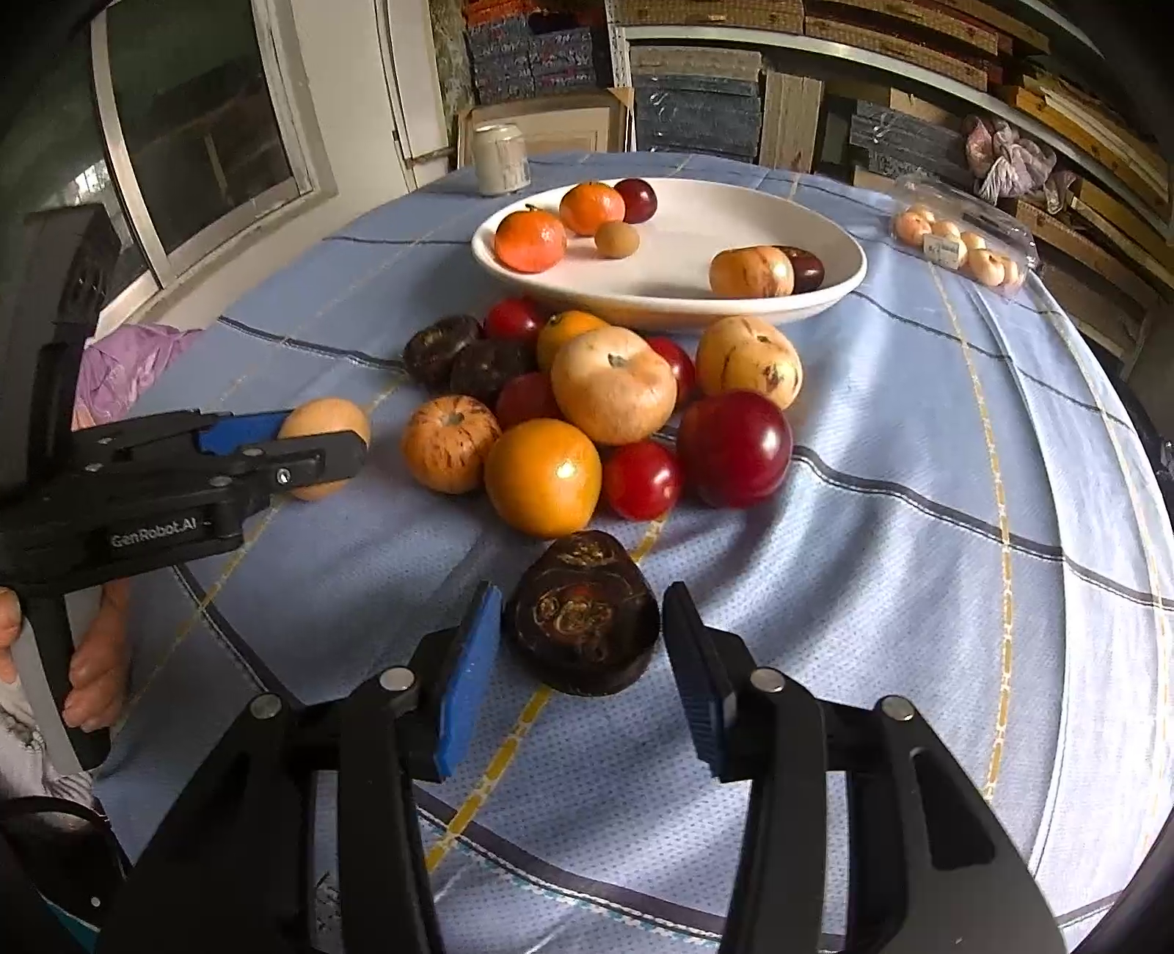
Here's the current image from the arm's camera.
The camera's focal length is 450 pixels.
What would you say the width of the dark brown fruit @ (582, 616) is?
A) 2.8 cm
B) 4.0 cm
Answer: B
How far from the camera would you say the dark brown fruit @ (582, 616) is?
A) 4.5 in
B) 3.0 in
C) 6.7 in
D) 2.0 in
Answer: A
